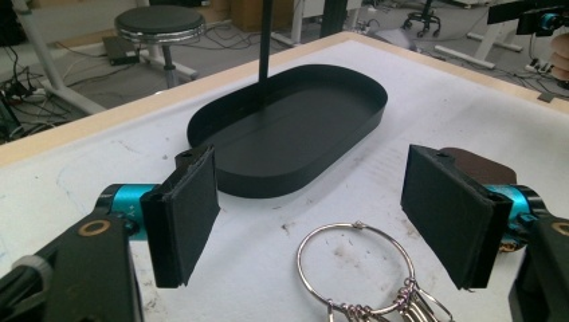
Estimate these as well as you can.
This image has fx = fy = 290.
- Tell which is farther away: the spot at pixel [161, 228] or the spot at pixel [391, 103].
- the spot at pixel [391, 103]
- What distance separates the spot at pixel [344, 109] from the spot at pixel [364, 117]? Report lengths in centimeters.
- 3.2cm
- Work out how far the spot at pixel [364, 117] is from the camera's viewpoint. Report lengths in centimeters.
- 41.0cm
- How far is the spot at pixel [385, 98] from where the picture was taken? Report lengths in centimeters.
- 39.9cm
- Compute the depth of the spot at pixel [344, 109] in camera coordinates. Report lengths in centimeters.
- 42.2cm
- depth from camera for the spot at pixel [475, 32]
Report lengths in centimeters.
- 293.6cm
